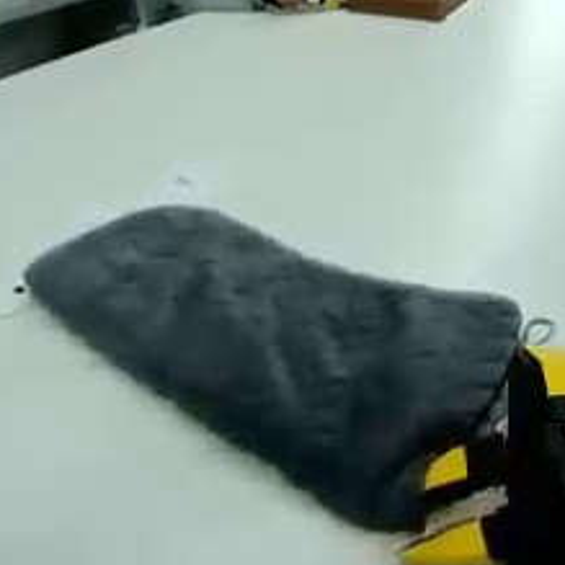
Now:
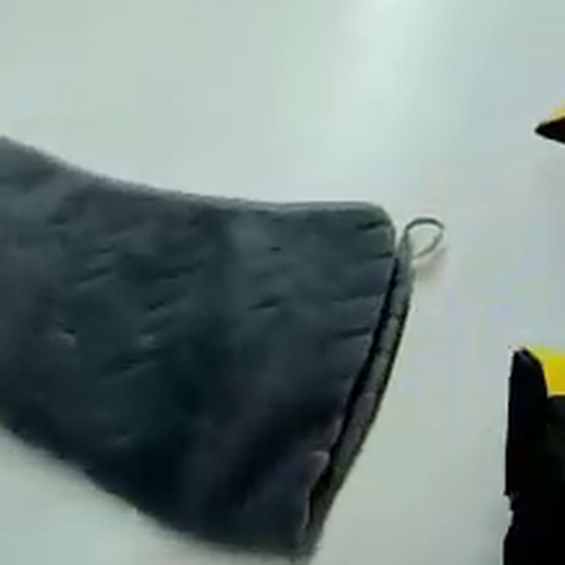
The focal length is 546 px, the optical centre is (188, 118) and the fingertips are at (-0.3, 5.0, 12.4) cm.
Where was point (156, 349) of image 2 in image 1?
[345, 378]
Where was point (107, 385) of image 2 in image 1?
[308, 401]
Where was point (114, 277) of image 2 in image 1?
[315, 327]
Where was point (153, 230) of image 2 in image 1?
[346, 298]
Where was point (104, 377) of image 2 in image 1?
[307, 395]
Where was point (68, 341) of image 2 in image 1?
[280, 367]
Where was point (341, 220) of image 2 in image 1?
[487, 307]
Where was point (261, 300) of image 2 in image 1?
[422, 354]
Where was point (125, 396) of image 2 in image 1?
[321, 409]
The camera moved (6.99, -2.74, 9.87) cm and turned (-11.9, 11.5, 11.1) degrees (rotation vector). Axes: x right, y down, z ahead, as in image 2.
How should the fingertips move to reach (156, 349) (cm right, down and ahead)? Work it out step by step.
In image 1: (345, 378)
Lens distortion: too large to triangulate
Estimated depth: about 22.9 cm
Right of the camera: about -1.4 cm
Down from the camera: about 10.4 cm
Offset = (right, down, depth) - fingertips = (-1.4, 10.4, 22.9) - (-0.3, 5.0, 12.4) = (-1.1, 5.4, 10.5) cm
Between the fingers? no
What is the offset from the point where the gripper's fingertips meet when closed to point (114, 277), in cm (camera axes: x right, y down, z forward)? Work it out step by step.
In image 1: (315, 327)
Lens distortion: too large to triangulate
Estimated depth: about 26.8 cm
Right of the camera: about -3.7 cm
Down from the camera: about 8.1 cm
Offset = (right, down, depth) - fingertips = (-3.7, 8.1, 26.8) - (-0.3, 5.0, 12.4) = (-3.4, 3.1, 14.4) cm
Between the fingers? no
